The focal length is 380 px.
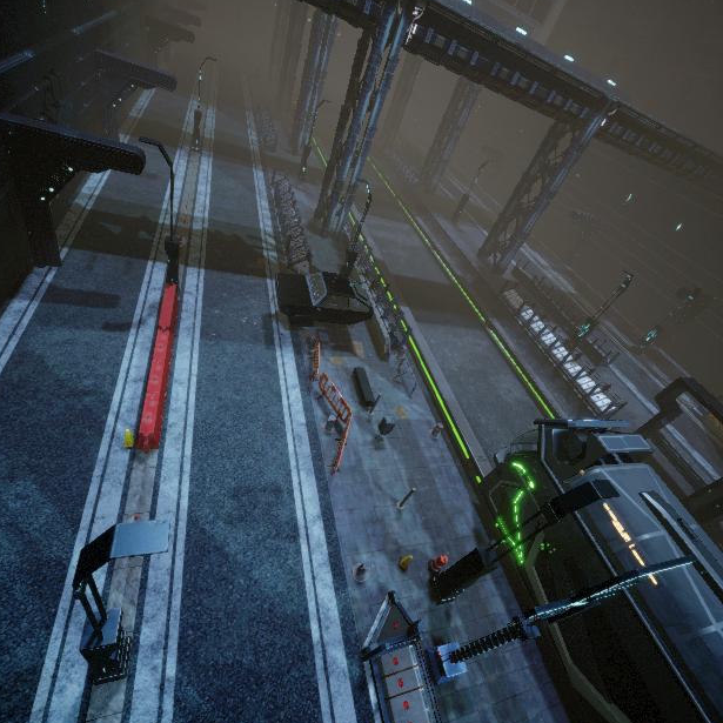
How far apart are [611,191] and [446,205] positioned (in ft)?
49.1

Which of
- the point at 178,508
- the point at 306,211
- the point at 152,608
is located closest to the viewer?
the point at 152,608

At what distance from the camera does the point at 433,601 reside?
10071 mm

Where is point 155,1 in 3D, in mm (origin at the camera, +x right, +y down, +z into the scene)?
(-18921, -33130, 35046)

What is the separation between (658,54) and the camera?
45418mm

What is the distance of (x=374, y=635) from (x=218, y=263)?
1604 cm

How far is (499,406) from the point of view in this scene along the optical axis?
19079 mm

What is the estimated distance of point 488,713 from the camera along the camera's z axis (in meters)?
8.68

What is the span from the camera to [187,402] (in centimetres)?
1200

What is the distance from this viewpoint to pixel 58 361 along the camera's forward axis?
455 inches

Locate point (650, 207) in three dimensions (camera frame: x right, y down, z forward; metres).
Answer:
(24.24, -12.89, 31.28)

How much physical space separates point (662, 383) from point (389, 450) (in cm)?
2262

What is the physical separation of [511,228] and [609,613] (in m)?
39.7

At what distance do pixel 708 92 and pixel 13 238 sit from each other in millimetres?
60875

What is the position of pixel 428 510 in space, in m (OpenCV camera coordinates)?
(2.16, 4.80, 12.04)

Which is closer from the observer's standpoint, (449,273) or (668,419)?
(668,419)

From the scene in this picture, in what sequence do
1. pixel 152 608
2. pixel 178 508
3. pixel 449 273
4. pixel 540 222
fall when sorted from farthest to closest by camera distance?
pixel 540 222 → pixel 449 273 → pixel 178 508 → pixel 152 608

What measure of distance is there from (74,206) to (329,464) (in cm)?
1695

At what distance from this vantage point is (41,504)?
8.78 metres

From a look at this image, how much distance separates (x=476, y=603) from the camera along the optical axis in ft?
34.1

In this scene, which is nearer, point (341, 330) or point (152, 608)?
point (152, 608)

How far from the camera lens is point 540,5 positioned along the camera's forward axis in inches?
2004

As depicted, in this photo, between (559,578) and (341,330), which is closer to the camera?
(559,578)
